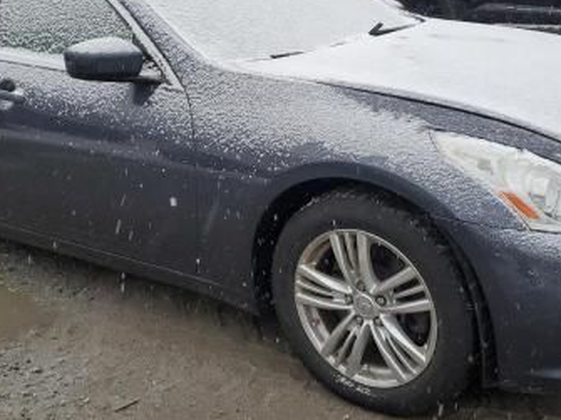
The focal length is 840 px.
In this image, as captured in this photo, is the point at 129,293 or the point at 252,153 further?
the point at 129,293

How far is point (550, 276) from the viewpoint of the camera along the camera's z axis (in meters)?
2.42

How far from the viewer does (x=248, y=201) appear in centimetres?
290

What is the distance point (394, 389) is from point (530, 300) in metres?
0.57

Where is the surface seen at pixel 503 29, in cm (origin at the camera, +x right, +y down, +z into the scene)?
(103, -84, 387)

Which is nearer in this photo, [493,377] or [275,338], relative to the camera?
[493,377]

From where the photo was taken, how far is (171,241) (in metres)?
3.17

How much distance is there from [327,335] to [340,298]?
17 centimetres

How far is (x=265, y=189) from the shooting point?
2.85 m

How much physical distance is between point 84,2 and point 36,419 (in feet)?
5.41

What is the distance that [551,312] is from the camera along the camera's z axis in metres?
2.44

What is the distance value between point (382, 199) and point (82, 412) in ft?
4.19

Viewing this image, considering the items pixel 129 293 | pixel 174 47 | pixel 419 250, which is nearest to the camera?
pixel 419 250

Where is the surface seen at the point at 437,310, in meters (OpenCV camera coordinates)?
(0.48, 0.31, 2.60)

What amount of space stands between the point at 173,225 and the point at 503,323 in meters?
1.26

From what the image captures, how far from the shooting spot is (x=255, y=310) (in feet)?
10.2

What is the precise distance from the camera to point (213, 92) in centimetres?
297

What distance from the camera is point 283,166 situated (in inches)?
110

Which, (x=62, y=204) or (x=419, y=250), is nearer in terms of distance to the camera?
(x=419, y=250)

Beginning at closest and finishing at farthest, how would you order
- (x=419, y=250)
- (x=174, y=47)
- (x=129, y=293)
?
1. (x=419, y=250)
2. (x=174, y=47)
3. (x=129, y=293)

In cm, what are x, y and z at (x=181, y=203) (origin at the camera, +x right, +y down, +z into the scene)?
(-37, -3, 308)

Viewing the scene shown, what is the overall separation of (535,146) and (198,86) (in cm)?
119

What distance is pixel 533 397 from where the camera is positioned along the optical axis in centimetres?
290
